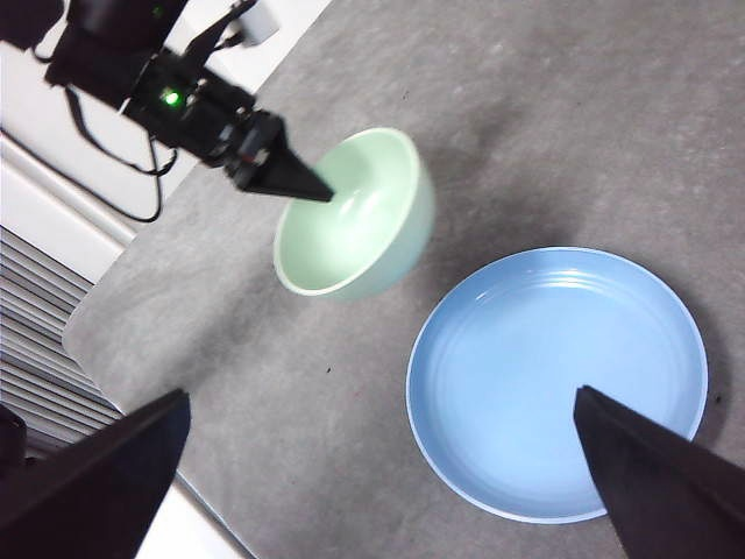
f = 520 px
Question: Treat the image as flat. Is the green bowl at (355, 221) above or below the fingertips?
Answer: Above.

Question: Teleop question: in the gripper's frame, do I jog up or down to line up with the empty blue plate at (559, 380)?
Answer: Down.

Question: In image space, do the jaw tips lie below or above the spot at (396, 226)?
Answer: Below.

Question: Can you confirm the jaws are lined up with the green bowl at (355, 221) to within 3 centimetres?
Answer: No.

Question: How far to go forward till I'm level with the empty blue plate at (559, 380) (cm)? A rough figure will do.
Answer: 21 centimetres.

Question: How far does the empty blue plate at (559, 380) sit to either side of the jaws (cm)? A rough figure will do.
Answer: 12 centimetres to the right.

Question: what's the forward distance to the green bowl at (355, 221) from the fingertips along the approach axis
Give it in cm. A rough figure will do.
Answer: 33 centimetres.

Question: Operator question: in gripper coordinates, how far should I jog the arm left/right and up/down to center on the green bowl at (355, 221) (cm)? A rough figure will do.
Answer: 2 centimetres to the left, 4 centimetres down.

